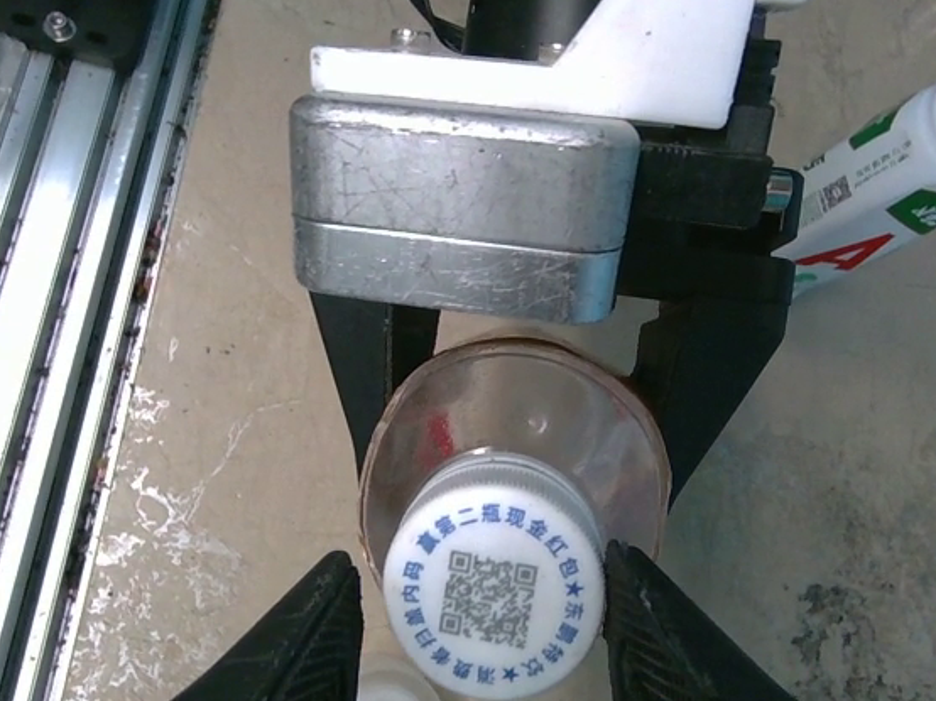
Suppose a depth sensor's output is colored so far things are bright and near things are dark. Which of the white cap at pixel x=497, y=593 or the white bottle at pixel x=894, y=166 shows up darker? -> the white cap
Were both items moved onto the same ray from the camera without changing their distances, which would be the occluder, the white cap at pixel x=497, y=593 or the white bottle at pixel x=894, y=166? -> the white cap
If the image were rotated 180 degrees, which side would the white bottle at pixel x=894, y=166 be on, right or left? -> left
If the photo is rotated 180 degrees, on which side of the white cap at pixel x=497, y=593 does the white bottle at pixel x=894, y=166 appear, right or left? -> left
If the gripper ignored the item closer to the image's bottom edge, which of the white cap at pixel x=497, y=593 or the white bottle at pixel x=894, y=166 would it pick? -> the white bottle
